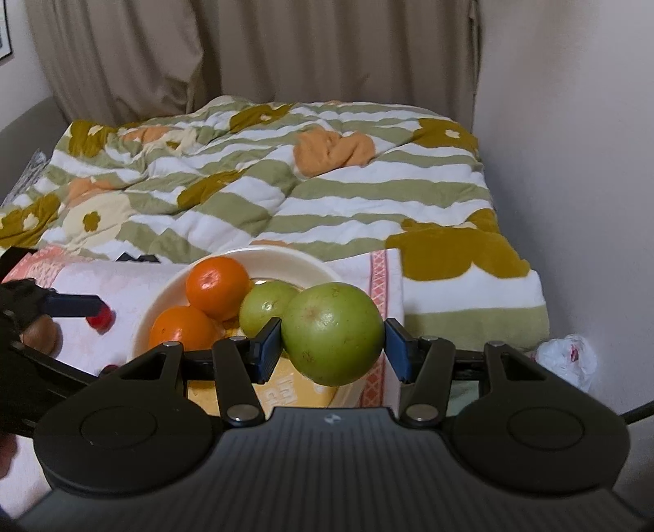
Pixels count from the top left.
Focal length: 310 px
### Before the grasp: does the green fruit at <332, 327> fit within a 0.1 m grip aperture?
yes

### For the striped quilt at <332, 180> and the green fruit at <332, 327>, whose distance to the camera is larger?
the striped quilt

